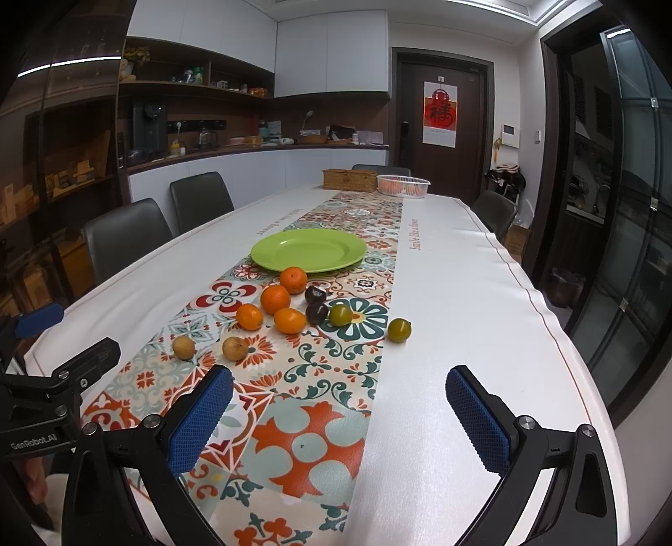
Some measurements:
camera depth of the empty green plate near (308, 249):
51.0 centimetres
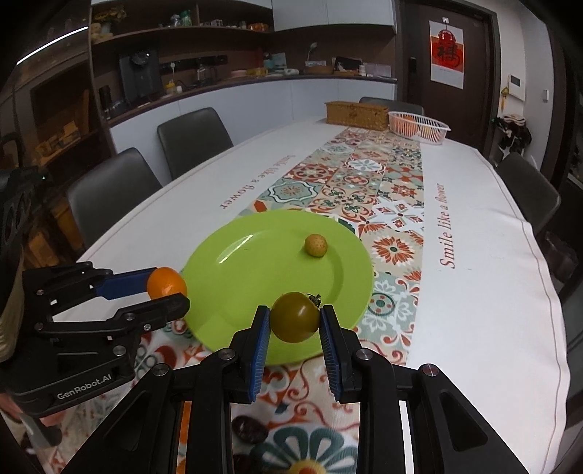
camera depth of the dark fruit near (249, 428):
12.3 centimetres
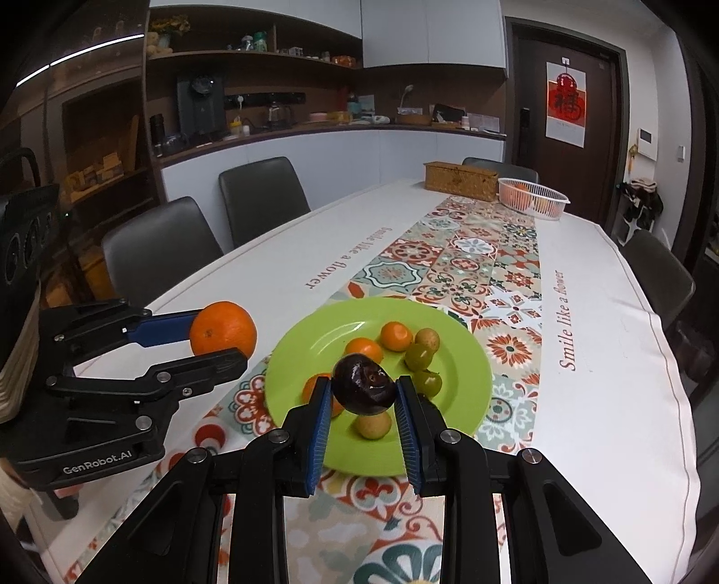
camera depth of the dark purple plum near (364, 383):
11.0 centimetres
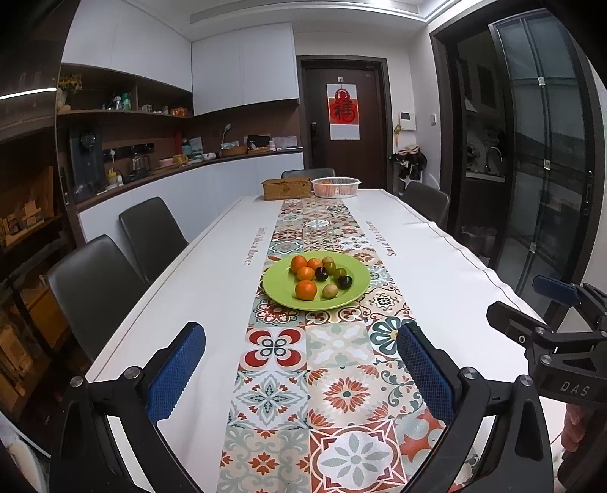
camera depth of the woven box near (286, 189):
117.2 centimetres
